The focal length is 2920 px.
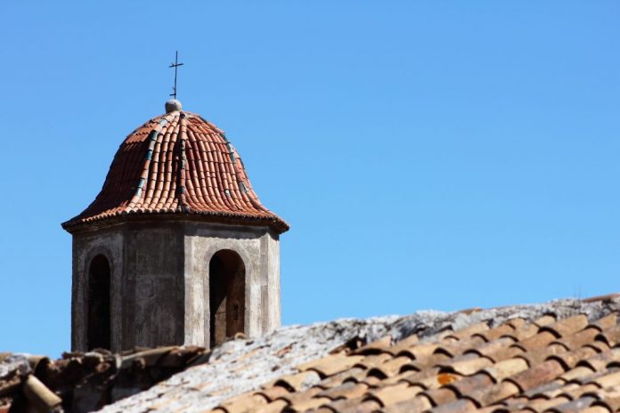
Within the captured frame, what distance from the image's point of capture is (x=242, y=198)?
32250 millimetres

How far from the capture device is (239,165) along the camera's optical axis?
33187mm

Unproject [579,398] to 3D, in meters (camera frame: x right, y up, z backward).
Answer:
(1.23, -0.87, -13.28)

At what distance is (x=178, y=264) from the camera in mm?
30766

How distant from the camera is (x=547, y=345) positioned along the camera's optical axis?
50.3 feet

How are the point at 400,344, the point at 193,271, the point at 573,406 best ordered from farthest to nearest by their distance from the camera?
the point at 193,271
the point at 400,344
the point at 573,406

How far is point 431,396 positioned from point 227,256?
17955 millimetres

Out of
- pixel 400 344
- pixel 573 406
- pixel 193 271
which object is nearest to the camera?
pixel 573 406

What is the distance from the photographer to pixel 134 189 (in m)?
31.7

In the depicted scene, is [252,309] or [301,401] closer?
[301,401]

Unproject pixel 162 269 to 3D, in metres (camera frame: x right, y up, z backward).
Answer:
(-1.56, -0.66, -30.81)

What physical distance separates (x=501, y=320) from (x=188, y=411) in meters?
2.06

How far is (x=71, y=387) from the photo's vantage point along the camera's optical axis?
1820 cm

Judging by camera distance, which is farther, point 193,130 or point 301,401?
point 193,130

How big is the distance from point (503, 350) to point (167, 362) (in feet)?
10.5

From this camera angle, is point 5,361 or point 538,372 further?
point 5,361

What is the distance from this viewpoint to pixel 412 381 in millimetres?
14437

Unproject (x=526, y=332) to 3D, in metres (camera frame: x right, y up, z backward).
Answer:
(1.19, -0.69, -15.95)

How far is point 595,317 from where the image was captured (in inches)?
640

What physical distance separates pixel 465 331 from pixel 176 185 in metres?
15.7

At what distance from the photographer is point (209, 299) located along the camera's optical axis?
1246 inches

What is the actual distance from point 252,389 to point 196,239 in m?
15.2

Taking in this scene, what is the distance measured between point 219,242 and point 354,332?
14338 millimetres
